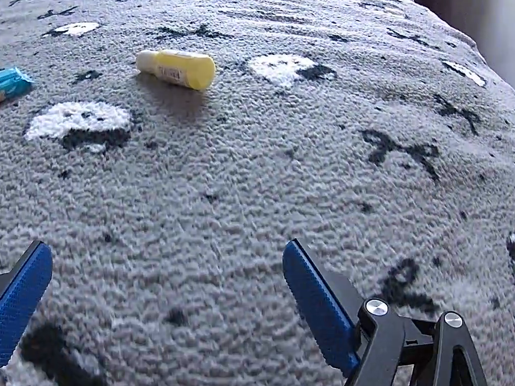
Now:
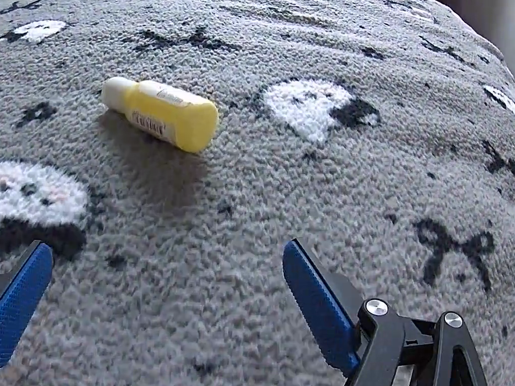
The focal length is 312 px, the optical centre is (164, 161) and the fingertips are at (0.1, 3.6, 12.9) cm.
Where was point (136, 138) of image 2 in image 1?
[161, 85]
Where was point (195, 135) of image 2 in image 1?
[201, 76]
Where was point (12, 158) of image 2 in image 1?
[72, 100]
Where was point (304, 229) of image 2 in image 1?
[274, 128]
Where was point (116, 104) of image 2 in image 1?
[146, 66]
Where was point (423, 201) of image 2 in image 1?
[369, 120]
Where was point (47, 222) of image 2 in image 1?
[103, 129]
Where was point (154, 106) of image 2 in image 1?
[172, 60]
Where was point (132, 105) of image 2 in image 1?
[157, 62]
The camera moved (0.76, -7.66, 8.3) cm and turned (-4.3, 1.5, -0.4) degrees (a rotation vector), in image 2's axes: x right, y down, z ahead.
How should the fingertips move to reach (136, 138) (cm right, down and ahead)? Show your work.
In image 1: (161, 85)
Lens distortion: small
Corrected for the turn = (161, 85) rotated by (4.3, -1.5, 0.4) degrees = (153, 60)
Disparity in y = 60 - 138 = -78 px
Pixels from centre = 60 - 161 = -101 px
Depth = (focal length × move down - pixels from centre × move ahead) / disparity = (312 × (-7.66) - (-101) × 8.3) / (-78) = (-2389.92 - (-838.3)) / (-78) = -1551.62 / (-78) = 19.9 cm
Right of the camera = (x - centre x) × depth / focal length = (136 - 164) × 19.9 / 312 = -1.8 cm
Down from the camera = (y - centre y) × depth / focal length = (138 - 161) × 19.9 / 312 = -1.5 cm
From the fingertips = (right, down, depth) - fingertips = (-1.8, -1.5, 19.9) - (0.1, 3.6, 12.9) = (-1.9, -5.1, 7.0) cm
Between the fingers? no
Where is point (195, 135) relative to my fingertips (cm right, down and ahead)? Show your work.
In image 1: (201, 76)
Lens distortion: small
Corrected for the turn = (201, 76) rotated by (4.3, -1.5, 0.4) degrees = (194, 51)
Disparity in y = 51 - 135 = -84 px
Pixels from centre = 51 - 161 = -110 px
Depth = (focal length × move down - pixels from centre × move ahead) / disparity = (312 × (-7.66) - (-110) × 8.3) / (-84) = (-2389.92 - (-913)) / (-84) = -1476.92 / (-84) = 17.6 cm
Right of the camera = (x - centre x) × depth / focal length = (195 - 164) × 17.6 / 312 = 1.7 cm
Down from the camera = (y - centre y) × depth / focal length = (135 - 161) × 17.6 / 312 = -1.5 cm
From the fingertips = (right, down, depth) - fingertips = (1.7, -1.5, 17.6) - (0.1, 3.6, 12.9) = (1.6, -5.1, 4.7) cm
Between the fingers? no
